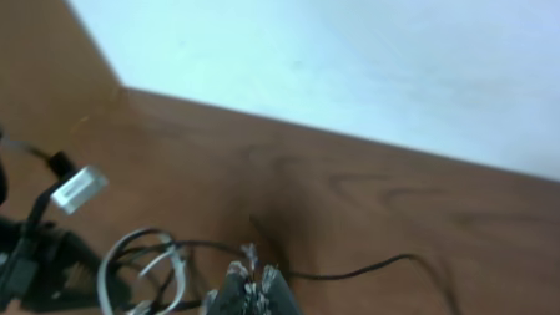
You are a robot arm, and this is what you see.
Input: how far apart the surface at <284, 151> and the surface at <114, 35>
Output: Approx. 52.9 cm.
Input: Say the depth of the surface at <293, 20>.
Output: Approx. 61.6 cm.
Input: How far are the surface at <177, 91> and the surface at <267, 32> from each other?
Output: Approx. 38.3 cm.
